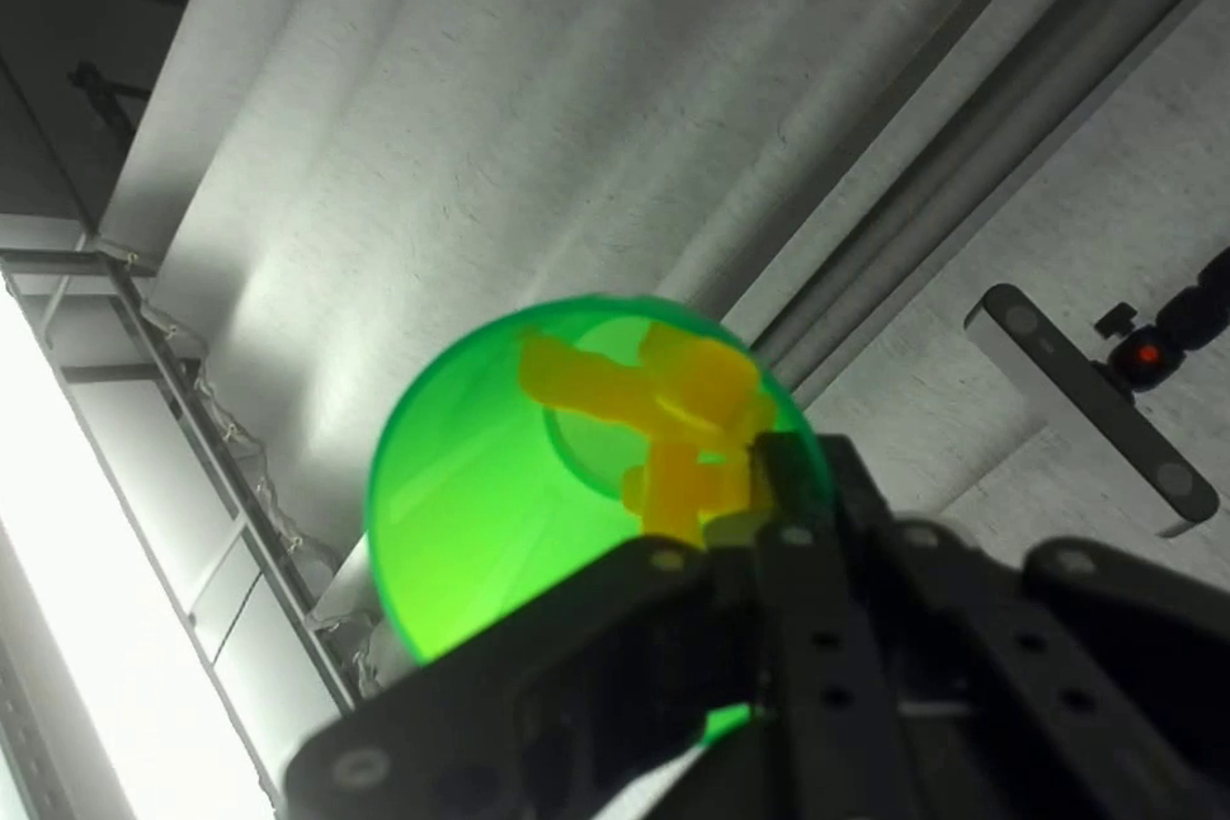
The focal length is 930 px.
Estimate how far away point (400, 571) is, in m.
0.177
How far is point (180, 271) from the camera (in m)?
1.699
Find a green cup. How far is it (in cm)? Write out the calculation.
Position in the image: (472, 523)
Opposite edges: (365, 529), (764, 372)
Apparent size = √((764 - 365)² + (529 - 372)²) = 429 px
True size ≈ 8.0 cm
Depth = focal length · true size / apparent size = 930 · 8.0 / 429 = 17.3 cm
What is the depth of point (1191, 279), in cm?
80.3
